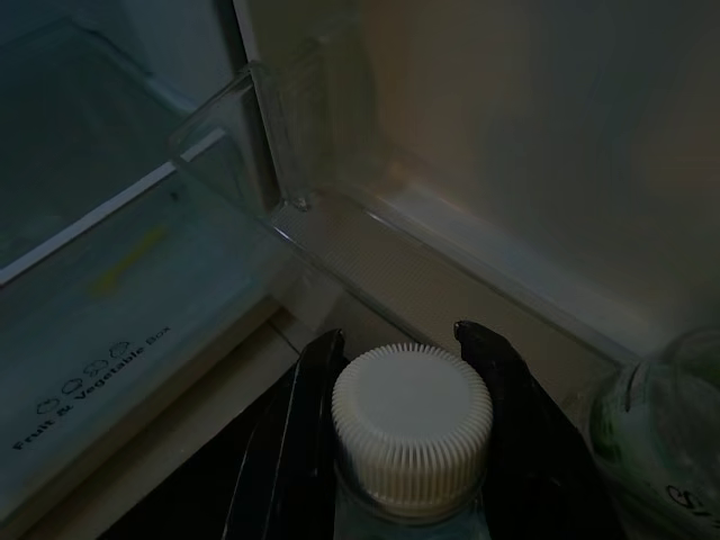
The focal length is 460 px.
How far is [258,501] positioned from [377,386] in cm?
2.6

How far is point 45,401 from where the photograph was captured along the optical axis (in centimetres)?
41.2

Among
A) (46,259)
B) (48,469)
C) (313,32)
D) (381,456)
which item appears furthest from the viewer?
(48,469)

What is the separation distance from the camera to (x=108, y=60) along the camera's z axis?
427 mm

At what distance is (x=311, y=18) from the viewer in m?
0.212

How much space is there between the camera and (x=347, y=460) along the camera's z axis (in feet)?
0.233

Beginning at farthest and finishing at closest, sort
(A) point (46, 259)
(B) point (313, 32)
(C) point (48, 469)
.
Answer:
(C) point (48, 469), (A) point (46, 259), (B) point (313, 32)

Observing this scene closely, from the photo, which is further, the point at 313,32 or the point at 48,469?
the point at 48,469

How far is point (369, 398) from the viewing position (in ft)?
0.248

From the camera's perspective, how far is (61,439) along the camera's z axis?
444 mm

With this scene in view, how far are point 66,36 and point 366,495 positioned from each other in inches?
21.08

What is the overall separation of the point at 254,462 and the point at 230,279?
457mm

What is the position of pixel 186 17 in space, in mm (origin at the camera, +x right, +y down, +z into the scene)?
(-114, -163, 296)

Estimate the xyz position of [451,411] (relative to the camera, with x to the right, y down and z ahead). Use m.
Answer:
(0.015, 0.023, 0.072)

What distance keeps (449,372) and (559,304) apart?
196mm

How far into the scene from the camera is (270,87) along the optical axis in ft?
0.789

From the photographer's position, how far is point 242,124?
0.349 metres

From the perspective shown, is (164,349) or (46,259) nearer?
(46,259)

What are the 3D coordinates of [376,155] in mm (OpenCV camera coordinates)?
(11, -70, 291)

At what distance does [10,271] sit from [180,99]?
186mm

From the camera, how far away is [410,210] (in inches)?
11.39

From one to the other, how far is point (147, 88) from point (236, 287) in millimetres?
222

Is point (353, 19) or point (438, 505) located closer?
point (438, 505)
